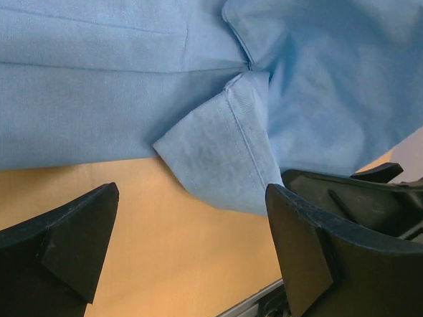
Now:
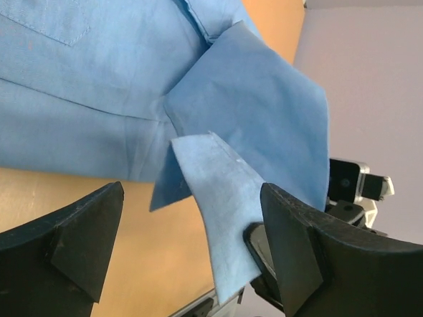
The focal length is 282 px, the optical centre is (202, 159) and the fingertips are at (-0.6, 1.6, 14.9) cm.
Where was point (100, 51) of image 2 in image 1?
out of view
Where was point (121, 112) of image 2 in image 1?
[181, 68]
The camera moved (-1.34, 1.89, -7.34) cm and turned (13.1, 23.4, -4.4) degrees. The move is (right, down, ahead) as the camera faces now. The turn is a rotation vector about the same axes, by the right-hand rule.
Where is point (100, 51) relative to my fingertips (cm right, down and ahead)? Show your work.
In image 1: out of view, so can't triangulate
Estimated depth ≈ 20.9 cm
Right of the camera ≈ -7.7 cm
Down from the camera ≈ -8.1 cm
From the fingertips = (right, down, depth) - fingertips = (-7.7, -8.1, 20.9) - (-0.6, 1.6, 14.9) = (-7.1, -9.7, 6.0) cm
Would the fingertips close on that exact spot? no
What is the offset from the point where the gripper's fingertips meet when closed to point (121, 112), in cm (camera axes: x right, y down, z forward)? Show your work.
In image 1: (181, 68)
Lens distortion: small
Without the rotation = (181, 68) rotated by (-13.1, -23.4, 4.4) degrees = (64, 124)
Parallax in x = 64 - 121 = -57 px
Pixels from centre = 64 - 202 = -138 px
Depth = (focal length * move right - pixels from centre * move ahead) / parallax = (282 * (-1.34) - (-138) * (-7.34)) / (-57) = (-377.88 - 1012.92) / (-57) = -1390.8 / (-57) = 24.4 cm
Right of the camera = (x - centre x) * depth / focal length = (121 - 202) * 24.4 / 282 = -7.0 cm
Down from the camera = (y - centre y) * depth / focal length = (112 - 159) * 24.4 / 282 = -4.1 cm
From the fingertips = (right, down, depth) - fingertips = (-7.0, -4.1, 24.4) - (-0.6, 1.6, 14.9) = (-6.4, -5.7, 9.5) cm
Would the fingertips close on that exact spot? no
